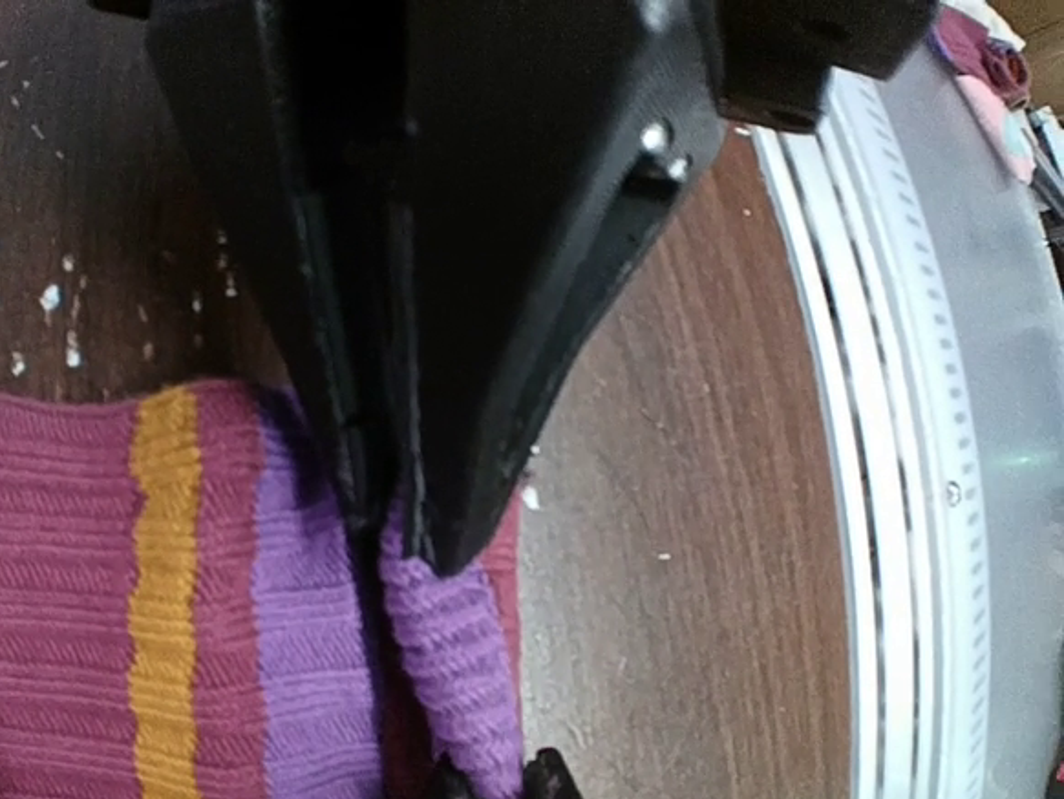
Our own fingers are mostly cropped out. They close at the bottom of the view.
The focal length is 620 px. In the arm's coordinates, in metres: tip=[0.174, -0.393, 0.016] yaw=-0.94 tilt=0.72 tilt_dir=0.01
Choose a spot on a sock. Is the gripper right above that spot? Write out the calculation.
Sock: pixel (139, 681)
Going straight down, the gripper lands at: (501, 776)
Offset right in the picture ≈ -0.056 m
Offset up in the picture ≈ 0.018 m
Picture right, in the arm's axes = (cos(yaw), sin(yaw)) = (cos(-0.94), sin(-0.94)) = (0.590, -0.808)
Picture up, in the arm's axes = (-sin(yaw), cos(yaw)) = (0.808, 0.590)
Move = offset right × picture right + offset up × picture up = -0.056 × (0.590, -0.808) + 0.018 × (0.808, 0.590) = (-0.018, 0.056) m
New position = tip + move = (0.174, -0.393) + (-0.018, 0.056) = (0.156, -0.337) m
Length of the move = √((-0.018)² + 0.056²) = 0.059 m
Lined up (within 0.02 m)? 0.059 ≥ 0.02, so no
